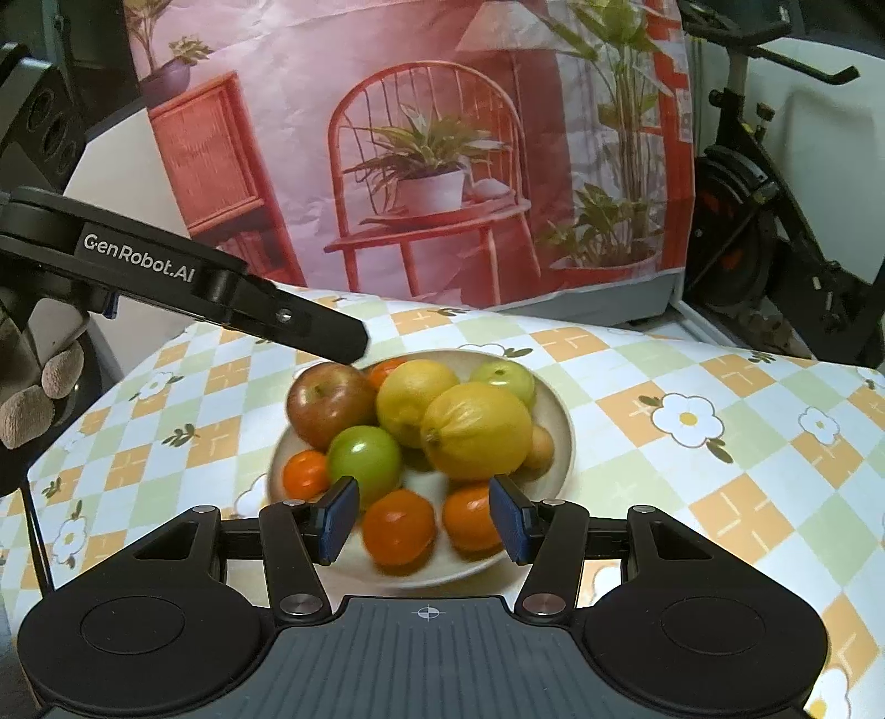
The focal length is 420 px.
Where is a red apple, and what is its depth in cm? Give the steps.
Position in the image: (331, 404)
Endpoints: (290, 425), (369, 380)
Span in pixels = √((369 - 290)² + (425 - 380)²) = 91 px
Actual span ≈ 6.1 cm
Distance = focal length · actual span / span in pixels = 420 · 6.1 / 91 = 28.2 cm
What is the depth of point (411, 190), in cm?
79.2
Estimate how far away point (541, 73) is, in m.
0.665
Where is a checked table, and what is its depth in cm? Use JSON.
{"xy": [719, 443], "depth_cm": 22.7}
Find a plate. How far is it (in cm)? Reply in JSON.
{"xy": [559, 410], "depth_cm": 25.3}
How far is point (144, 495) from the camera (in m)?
0.295
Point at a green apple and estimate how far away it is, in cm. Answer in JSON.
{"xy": [365, 462], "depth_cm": 22.4}
